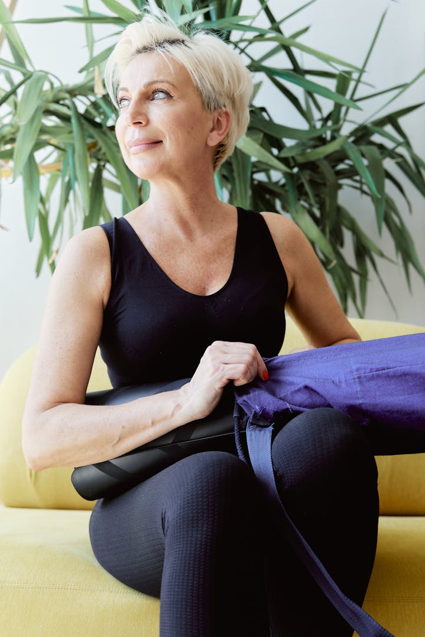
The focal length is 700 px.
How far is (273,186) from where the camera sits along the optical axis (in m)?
2.01

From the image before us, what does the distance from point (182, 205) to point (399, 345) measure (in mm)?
455

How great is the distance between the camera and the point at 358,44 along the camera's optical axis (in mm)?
2328

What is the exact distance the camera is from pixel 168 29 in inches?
44.9

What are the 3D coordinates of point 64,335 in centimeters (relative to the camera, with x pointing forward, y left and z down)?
(102, 22, 3)

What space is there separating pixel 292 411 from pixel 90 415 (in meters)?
0.27

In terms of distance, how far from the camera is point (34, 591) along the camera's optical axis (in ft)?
3.11

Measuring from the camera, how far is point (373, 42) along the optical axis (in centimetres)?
200

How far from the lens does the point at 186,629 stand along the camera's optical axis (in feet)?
2.33

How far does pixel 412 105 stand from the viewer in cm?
221

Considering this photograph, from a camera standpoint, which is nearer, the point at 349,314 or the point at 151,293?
the point at 151,293

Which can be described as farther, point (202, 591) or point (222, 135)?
point (222, 135)

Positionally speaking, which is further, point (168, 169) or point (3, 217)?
point (3, 217)

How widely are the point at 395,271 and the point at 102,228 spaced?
4.73 ft

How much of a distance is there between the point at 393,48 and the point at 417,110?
222mm

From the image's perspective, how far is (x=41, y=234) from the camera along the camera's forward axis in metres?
1.88

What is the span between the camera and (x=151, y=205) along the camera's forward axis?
3.90 feet

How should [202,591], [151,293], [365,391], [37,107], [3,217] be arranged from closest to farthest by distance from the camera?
[202,591]
[365,391]
[151,293]
[37,107]
[3,217]

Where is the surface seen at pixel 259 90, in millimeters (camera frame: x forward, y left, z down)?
(2319, -158, -760)

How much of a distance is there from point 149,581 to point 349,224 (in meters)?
1.42

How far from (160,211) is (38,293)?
1.21 m

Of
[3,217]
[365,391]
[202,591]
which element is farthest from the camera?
[3,217]

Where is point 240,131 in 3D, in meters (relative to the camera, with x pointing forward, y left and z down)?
(1.26, -0.05, -0.34)
